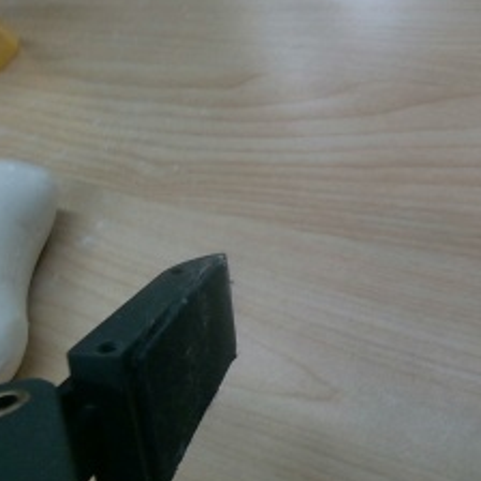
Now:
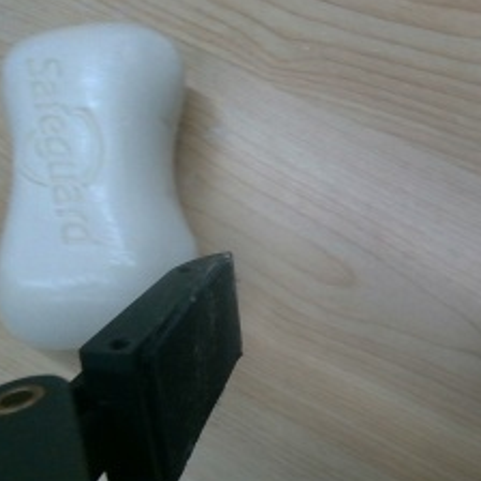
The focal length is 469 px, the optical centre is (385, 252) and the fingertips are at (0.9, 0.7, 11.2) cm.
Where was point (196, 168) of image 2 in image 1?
[60, 270]
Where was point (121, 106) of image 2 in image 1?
out of view
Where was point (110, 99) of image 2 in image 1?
out of view
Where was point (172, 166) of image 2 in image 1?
[29, 264]
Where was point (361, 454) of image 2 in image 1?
out of view
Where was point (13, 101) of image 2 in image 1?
out of view
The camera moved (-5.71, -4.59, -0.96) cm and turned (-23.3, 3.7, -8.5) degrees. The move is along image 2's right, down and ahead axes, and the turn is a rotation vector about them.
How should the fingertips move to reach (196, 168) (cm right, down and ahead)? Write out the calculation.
Same point in image 1: (60, 270)
Lens distortion: small
Corrected for the turn = (60, 270) rotated by (23.3, -3.7, 8.5) degrees = (-6, 6)
Parallax in x = -6 - 196 = -202 px
Pixels from centre = -6 - 385 = -391 px
Depth = (focal length * move right - pixels from centre * move ahead) / parallax = (469 * (-5.71) - (-391) * (-0.96)) / (-202) = (-2677.99 - 375.36) / (-202) = -3053.35 / (-202) = 15.1 cm
Right of the camera = (x - centre x) * depth / focal length = (196 - 385) * 15.1 / 469 = -6.1 cm
Down from the camera = (y - centre y) * depth / focal length = (168 - 252) * 15.1 / 469 = -2.7 cm
Offset = (right, down, depth) - fingertips = (-6.1, -2.7, 15.1) - (0.9, 0.7, 11.2) = (-7.0, -3.4, 3.9) cm
Between the fingers? no
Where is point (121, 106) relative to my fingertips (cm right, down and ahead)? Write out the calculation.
Same point in image 1: out of view, so can't triangulate
Estimated depth: about 12.4 cm
Right of the camera = (x - centre x) * depth / focal length = (121 - 385) * 12.4 / 469 = -7.0 cm
Down from the camera = (y - centre y) * depth / focal length = (106 - 252) * 12.4 / 469 = -3.9 cm
Offset = (right, down, depth) - fingertips = (-7.0, -3.9, 12.4) - (0.9, 0.7, 11.2) = (-7.9, -4.6, 1.2) cm
Between the fingers? no
